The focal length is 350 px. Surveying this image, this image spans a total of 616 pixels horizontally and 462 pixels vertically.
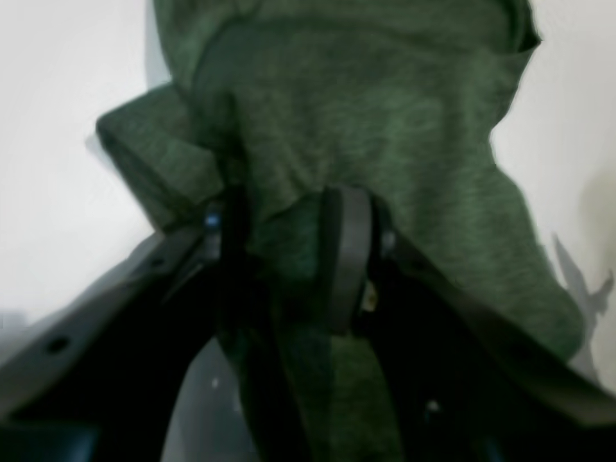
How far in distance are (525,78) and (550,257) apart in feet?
0.433

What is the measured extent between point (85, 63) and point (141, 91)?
0.018m

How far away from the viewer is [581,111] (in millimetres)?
301

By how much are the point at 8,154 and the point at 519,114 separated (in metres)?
0.287

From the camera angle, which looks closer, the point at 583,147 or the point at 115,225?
the point at 115,225

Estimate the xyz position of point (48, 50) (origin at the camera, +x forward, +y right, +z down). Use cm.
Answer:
(10.5, -8.1, -5.6)

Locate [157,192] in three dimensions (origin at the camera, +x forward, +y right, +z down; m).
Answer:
(0.107, -0.047, -0.012)

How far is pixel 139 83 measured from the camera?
0.117m

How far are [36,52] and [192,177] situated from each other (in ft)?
0.199

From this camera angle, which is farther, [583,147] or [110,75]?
[583,147]

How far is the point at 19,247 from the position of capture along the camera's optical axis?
98mm

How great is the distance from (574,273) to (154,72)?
12.75 inches

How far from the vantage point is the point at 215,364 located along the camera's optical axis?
123 mm

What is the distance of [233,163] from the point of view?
0.114m

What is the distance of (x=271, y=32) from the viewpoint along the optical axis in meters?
0.129

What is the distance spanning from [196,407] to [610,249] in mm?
375

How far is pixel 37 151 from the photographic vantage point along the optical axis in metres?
0.102

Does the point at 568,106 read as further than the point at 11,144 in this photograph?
Yes

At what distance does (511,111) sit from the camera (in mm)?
245

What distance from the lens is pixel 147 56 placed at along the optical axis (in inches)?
4.71

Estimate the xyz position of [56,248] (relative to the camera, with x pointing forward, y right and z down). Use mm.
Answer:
(102, -76, 5)
